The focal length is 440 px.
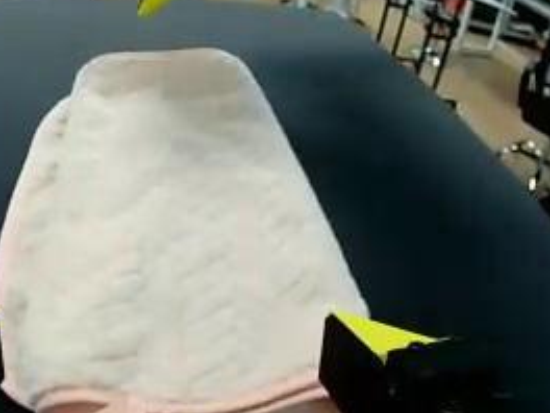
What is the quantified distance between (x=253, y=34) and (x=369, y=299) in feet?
1.54

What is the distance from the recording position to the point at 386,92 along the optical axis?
55.9 cm

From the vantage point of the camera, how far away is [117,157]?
0.983ft

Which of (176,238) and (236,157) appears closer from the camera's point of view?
(176,238)

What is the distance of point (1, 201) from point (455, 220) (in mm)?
377

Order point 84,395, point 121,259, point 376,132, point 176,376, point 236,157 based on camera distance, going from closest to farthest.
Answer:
point 84,395 → point 176,376 → point 121,259 → point 236,157 → point 376,132

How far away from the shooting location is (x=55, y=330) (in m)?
0.19

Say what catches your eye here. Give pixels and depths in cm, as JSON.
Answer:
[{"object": "towel", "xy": [178, 236], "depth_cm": 25.9}]

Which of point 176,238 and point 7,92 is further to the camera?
point 7,92

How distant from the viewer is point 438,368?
8.0 centimetres

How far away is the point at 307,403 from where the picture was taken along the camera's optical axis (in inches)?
8.16

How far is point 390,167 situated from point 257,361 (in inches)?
10.64

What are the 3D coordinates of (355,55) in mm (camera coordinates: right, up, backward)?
(130, 222, -642)

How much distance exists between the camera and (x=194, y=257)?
250 millimetres

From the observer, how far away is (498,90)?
10.021 ft

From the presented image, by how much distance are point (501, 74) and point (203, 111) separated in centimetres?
383.3

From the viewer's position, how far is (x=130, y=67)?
0.37m

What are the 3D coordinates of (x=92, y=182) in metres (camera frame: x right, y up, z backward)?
(-0.122, 0.015, -0.279)
